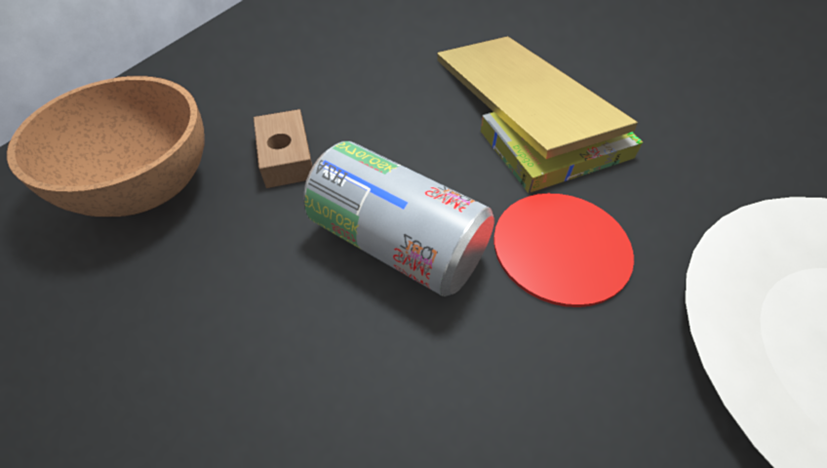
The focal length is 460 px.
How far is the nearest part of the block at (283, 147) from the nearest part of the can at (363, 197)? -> approximately 4 cm
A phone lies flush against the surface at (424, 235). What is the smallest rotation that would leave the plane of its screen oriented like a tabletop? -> approximately 39°
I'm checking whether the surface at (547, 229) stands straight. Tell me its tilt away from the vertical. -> approximately 90°
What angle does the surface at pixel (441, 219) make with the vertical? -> approximately 75°
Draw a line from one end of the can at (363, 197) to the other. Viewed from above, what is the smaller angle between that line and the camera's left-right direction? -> approximately 34°
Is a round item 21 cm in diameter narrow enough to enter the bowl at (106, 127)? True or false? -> false
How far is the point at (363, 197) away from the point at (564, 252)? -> approximately 16 cm
